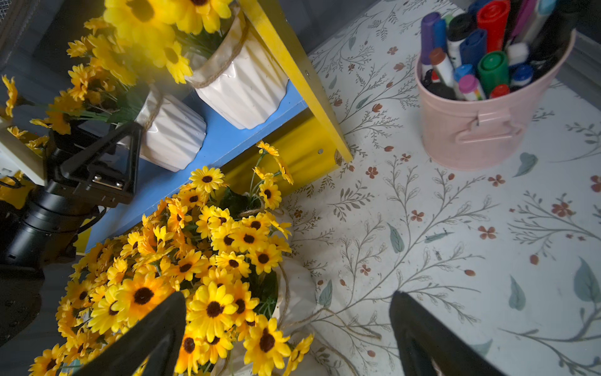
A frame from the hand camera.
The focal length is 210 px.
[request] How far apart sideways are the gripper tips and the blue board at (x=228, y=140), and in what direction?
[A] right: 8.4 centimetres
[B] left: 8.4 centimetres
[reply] B
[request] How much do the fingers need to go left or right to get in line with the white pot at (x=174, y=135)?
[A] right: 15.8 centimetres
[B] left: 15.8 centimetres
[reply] B
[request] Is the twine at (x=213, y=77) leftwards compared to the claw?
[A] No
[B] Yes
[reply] B
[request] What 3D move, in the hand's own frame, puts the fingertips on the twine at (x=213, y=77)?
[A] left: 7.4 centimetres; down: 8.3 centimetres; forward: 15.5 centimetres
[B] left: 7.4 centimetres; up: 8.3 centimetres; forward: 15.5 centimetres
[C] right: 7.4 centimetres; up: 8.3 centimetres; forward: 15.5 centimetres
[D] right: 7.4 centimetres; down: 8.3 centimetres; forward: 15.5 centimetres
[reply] B
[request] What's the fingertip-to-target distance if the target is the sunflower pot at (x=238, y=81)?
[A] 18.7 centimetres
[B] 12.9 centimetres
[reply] A
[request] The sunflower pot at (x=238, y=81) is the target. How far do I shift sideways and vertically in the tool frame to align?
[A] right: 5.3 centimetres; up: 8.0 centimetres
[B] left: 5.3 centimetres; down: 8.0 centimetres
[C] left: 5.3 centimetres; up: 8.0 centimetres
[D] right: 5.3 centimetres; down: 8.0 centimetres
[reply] C
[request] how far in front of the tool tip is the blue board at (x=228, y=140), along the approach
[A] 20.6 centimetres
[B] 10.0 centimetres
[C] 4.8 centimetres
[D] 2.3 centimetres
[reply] A
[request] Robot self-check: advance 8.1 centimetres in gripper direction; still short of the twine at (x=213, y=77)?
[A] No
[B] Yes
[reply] B
